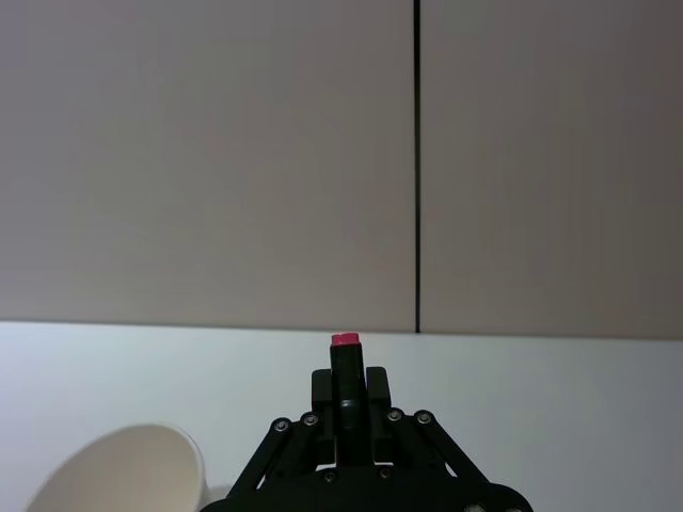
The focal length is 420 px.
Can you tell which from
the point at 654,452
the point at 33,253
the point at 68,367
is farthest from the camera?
the point at 33,253

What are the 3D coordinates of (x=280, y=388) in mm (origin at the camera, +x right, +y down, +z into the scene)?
(-48, 108, 343)

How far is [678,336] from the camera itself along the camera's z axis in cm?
38.9

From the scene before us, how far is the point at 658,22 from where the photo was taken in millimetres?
237

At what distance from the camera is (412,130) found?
0.976 ft

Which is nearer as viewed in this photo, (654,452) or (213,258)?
(654,452)

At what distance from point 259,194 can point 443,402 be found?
222 millimetres

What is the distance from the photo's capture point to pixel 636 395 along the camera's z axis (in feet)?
1.037

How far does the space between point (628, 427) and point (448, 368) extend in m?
0.130

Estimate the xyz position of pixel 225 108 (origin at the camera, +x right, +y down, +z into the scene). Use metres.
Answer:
(-0.081, -0.106, 0.300)

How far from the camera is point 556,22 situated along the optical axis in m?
0.242

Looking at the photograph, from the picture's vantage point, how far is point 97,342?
39.8 centimetres

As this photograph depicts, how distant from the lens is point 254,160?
12.91 inches

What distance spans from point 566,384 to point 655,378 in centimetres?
6.9

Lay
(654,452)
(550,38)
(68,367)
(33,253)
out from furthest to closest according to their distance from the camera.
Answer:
(33,253) > (68,367) > (654,452) > (550,38)

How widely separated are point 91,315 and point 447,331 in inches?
16.28

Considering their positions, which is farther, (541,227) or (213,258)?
(213,258)

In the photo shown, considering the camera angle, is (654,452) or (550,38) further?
(654,452)

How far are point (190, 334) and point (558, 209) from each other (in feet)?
1.108

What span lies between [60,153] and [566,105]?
38.5 centimetres

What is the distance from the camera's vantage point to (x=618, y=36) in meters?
0.243

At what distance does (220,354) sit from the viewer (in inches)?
14.77

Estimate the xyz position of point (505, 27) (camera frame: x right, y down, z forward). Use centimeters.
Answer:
(9.8, -13.6, 24.6)
